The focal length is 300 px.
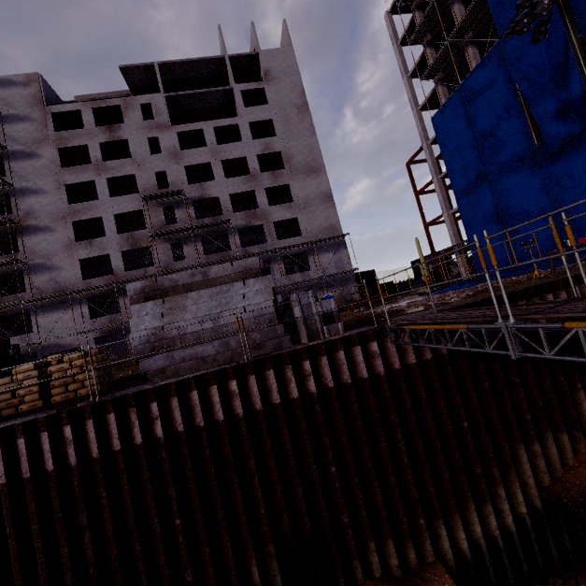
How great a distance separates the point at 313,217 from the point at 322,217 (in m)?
1.09

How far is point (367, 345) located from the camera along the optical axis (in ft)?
27.9

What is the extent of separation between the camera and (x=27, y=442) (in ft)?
23.0

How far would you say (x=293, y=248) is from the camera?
32849mm

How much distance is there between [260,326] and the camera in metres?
8.44

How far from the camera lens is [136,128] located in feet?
106

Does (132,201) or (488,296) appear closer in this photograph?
(488,296)

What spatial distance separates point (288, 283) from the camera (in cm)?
3080

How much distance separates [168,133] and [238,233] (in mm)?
12919

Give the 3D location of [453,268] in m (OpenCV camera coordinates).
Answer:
(22.67, -3.45, 42.26)

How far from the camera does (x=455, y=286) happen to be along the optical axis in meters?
23.5

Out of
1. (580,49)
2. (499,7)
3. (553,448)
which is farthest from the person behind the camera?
(499,7)

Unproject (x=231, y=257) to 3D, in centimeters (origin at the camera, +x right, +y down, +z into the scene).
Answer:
(-625, -362, 3029)

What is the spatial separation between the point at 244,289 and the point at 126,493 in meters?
5.79

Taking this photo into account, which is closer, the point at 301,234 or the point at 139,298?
the point at 139,298

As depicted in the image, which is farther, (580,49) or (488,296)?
(580,49)

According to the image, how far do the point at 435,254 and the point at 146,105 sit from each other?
37569mm

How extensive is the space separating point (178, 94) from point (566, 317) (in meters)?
40.8

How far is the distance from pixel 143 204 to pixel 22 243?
11794 millimetres

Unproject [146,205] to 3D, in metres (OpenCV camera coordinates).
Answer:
(-15.45, -9.27, 31.44)

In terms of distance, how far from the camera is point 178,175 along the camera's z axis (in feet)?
106

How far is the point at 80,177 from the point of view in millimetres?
30852

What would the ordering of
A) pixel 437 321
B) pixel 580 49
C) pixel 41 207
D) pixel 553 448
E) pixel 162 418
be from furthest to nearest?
1. pixel 41 207
2. pixel 580 49
3. pixel 553 448
4. pixel 162 418
5. pixel 437 321
